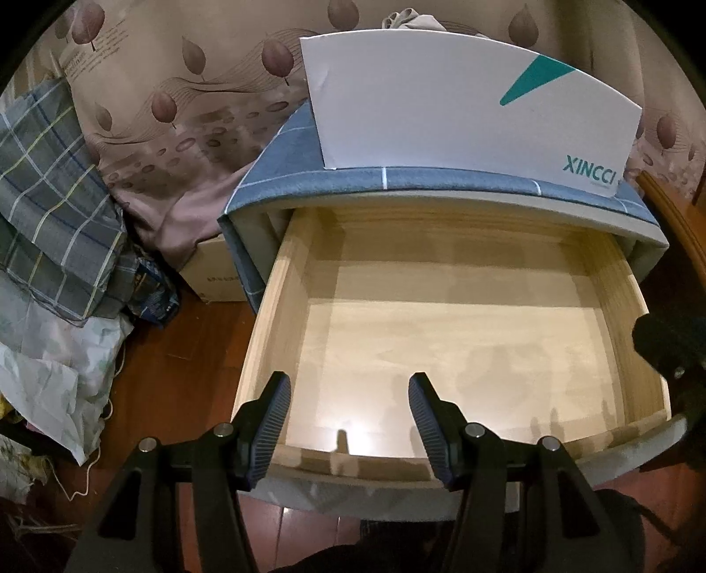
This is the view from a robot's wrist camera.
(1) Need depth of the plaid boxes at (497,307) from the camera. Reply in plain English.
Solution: I can't find the plaid boxes in this picture.
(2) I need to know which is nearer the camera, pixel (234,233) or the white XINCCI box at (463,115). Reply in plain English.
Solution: That would be the white XINCCI box at (463,115).
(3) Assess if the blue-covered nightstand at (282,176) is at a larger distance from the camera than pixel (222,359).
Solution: no
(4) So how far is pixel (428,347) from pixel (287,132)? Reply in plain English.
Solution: Approximately 283 mm.
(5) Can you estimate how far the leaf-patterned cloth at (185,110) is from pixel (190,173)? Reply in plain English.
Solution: They're about 173 mm apart.
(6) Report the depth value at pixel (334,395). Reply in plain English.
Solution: Depth: 239 mm.
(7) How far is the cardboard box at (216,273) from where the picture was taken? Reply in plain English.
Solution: Estimated at 594 mm.
